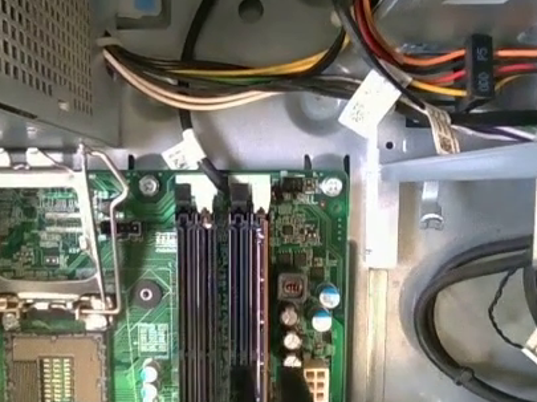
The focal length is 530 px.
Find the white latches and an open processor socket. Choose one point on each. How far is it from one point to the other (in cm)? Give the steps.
White latches: pixel (251, 193), depth ≈ 19.2 cm
Open processor socket: pixel (52, 380), depth ≈ 21.6 cm
Difference across the image ≈ 11.0 cm
Depth difference = 21.6 - 19.2 = 2.4 cm
Straight-line distance = √(difference across the image² + depth difference²) = √(11.0² + 2.4²) = 11.3 cm
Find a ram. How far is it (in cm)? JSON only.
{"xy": [264, 315], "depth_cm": 19.3}
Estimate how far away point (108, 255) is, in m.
0.21
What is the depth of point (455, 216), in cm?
22.1
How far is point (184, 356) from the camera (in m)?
0.21
